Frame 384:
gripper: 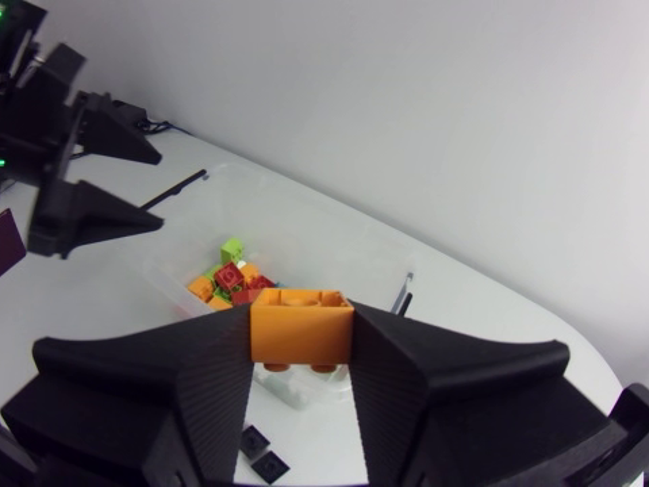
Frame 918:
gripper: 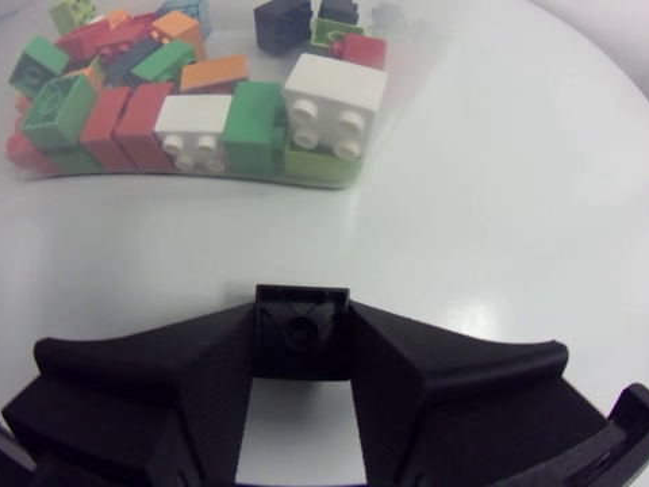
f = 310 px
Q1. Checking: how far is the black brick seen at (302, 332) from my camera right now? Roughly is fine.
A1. 102 millimetres.

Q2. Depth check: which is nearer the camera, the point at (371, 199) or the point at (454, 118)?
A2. The point at (371, 199).

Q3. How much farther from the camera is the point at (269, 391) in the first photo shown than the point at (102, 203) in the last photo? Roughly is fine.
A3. 224 millimetres.

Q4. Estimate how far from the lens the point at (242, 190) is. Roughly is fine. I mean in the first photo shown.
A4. 393 millimetres.

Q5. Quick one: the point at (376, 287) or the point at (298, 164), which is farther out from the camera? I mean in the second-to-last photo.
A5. The point at (298, 164).

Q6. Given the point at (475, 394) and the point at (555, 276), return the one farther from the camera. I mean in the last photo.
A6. The point at (555, 276).

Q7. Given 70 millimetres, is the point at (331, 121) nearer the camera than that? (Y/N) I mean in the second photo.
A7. N.

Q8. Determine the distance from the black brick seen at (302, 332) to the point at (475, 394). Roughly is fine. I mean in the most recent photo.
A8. 68 millimetres.

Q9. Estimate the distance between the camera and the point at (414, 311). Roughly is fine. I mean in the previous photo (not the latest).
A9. 479 millimetres.

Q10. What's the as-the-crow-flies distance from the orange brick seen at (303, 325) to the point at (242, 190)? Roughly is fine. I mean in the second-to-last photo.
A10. 328 millimetres.

